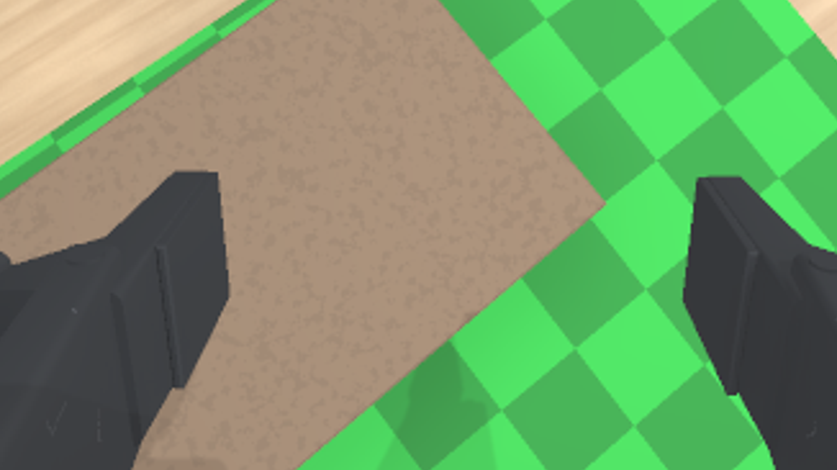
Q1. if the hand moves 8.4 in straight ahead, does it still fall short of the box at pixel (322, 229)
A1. No.

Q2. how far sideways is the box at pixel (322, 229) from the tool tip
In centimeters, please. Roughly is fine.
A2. left 4

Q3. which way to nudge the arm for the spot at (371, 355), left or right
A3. left

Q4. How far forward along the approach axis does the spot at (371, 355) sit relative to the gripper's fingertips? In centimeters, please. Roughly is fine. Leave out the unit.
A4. 8

